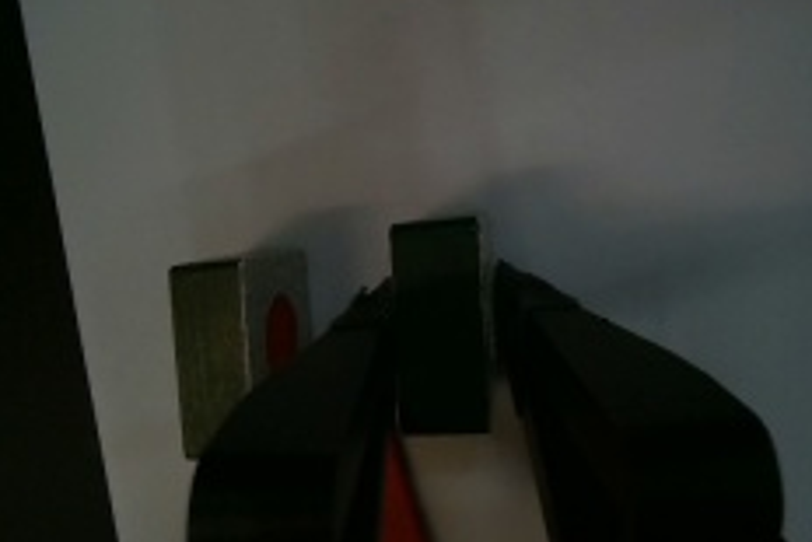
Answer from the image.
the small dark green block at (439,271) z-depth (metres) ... 0.12
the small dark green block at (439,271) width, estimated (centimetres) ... 2
